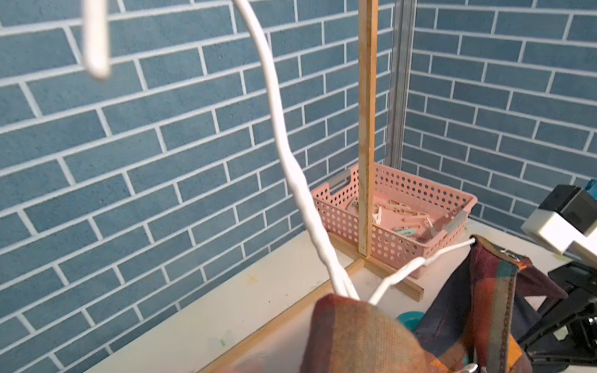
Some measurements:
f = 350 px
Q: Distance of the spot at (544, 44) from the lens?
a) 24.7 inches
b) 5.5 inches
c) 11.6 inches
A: a) 24.7 inches
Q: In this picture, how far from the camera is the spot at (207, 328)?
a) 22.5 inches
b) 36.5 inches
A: a) 22.5 inches
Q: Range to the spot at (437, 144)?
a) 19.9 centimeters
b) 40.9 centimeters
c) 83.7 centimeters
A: c) 83.7 centimeters
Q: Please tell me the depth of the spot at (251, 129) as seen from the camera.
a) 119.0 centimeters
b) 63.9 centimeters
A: b) 63.9 centimeters
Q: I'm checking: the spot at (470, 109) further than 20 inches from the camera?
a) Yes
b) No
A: a) Yes
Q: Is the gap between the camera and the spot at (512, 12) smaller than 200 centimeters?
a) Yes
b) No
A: a) Yes
